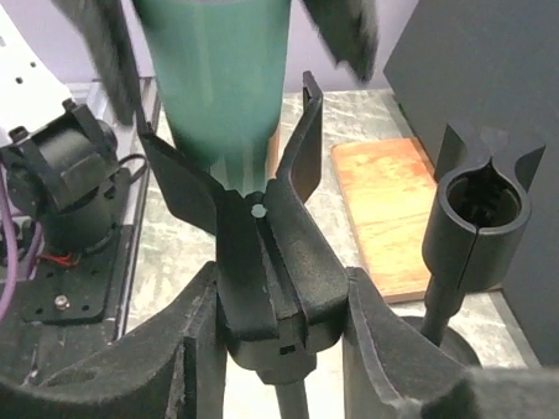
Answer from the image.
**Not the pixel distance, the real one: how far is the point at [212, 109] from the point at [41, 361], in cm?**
roughly 40.7 cm

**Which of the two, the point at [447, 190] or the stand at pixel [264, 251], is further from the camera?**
the point at [447, 190]

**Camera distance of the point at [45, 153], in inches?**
roughly 16.8 in

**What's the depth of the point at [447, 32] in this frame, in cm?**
roughly 57.4 cm

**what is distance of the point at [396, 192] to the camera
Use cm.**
roughly 57.1 cm

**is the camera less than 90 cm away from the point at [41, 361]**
yes

